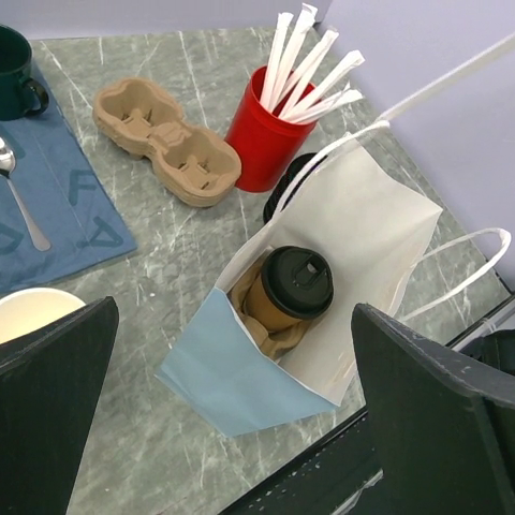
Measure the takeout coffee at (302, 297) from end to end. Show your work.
True size ≈ 8.3 cm
Edge pixels: (258, 275), (326, 309)
Size in the image = √((326 − 258)² + (309 − 275)²) = 76 px
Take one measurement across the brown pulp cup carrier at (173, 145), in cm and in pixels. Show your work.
True size ≈ 21.8 cm
Edge pixels: (104, 88), (228, 191)
Size in the image = √((228 − 104)² + (191 − 88)²) = 161 px
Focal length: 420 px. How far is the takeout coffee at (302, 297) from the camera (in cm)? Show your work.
Depth = focal length × true size / size in the image = 420 × 8.3 / 76 = 45.9 cm
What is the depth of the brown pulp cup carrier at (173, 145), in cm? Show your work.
Depth = focal length × true size / size in the image = 420 × 21.8 / 161 = 56.9 cm
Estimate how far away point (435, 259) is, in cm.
73.2
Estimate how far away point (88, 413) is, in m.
0.125
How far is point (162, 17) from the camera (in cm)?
73.0
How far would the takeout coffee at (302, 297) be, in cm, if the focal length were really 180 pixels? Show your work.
Depth = focal length × true size / size in the image = 180 × 8.3 / 76 = 19.7 cm
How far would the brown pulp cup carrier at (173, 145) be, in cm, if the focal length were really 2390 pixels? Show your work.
Depth = focal length × true size / size in the image = 2390 × 21.8 / 161 = 323.6 cm
